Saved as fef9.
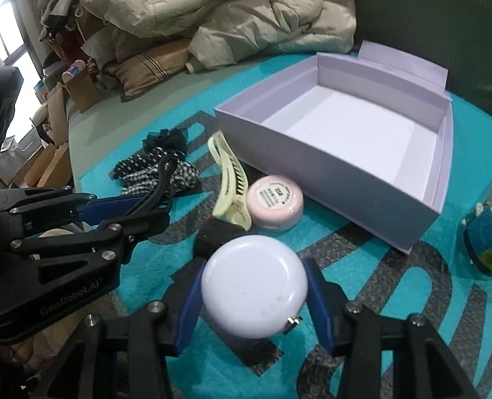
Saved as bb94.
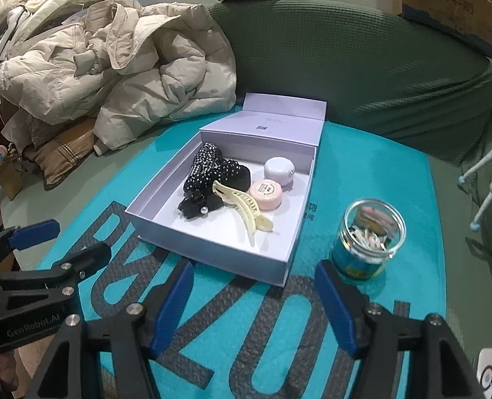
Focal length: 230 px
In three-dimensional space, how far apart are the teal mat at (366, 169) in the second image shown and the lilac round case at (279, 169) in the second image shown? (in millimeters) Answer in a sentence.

As the crow flies, the teal mat at (366, 169) in the second image shown to the lilac round case at (279, 169) in the second image shown is 185 mm.

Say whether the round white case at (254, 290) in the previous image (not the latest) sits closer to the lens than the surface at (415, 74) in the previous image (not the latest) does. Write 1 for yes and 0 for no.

1

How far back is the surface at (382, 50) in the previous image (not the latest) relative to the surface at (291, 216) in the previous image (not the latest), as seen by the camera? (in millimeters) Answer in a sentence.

Taking the surface at (291, 216) in the previous image (not the latest) as the reference, the surface at (382, 50) in the previous image (not the latest) is farther away by 200 mm.

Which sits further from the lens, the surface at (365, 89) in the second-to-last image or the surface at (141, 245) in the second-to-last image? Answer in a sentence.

Comparing the surface at (141, 245) in the second-to-last image with the surface at (365, 89) in the second-to-last image, the object at greater depth is the surface at (365, 89) in the second-to-last image.

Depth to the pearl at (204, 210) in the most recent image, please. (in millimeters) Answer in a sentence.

From the lens, the pearl at (204, 210) in the most recent image is about 333 mm away.

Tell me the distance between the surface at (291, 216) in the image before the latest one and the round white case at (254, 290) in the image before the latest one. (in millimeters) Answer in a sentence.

The real-world distance between the surface at (291, 216) in the image before the latest one and the round white case at (254, 290) in the image before the latest one is approximately 100 mm.

